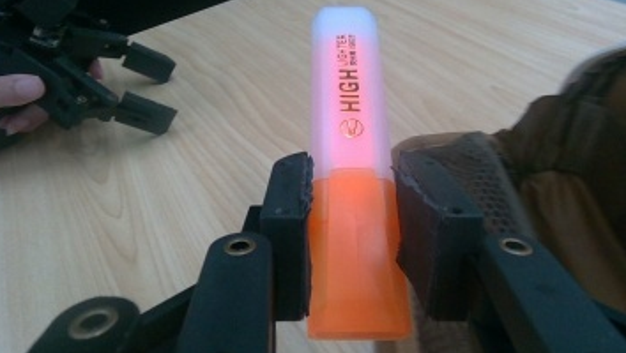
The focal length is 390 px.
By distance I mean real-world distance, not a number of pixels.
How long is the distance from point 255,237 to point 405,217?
0.036 m

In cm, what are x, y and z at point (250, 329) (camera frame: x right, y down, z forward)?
(-0.8, 2.1, 5.3)

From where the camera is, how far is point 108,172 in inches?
11.28

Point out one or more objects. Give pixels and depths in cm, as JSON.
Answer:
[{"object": "frosted translucent cap", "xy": [352, 163], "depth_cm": 10.1}]

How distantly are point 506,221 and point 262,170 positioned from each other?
0.163 m

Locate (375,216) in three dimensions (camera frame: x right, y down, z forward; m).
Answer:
(0.015, 0.010, 0.093)

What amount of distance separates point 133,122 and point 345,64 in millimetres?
211

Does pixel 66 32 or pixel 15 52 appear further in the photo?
pixel 66 32

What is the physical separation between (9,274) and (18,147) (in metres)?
0.133

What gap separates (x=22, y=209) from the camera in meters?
0.270

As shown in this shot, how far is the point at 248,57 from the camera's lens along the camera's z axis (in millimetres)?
376

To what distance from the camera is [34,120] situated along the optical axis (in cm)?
30.2

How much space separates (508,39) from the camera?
351mm

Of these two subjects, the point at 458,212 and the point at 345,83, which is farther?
the point at 345,83

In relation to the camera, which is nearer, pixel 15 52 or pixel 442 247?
pixel 442 247

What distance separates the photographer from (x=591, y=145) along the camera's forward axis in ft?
0.626

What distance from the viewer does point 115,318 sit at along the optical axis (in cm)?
5.7

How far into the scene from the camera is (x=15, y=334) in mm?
208
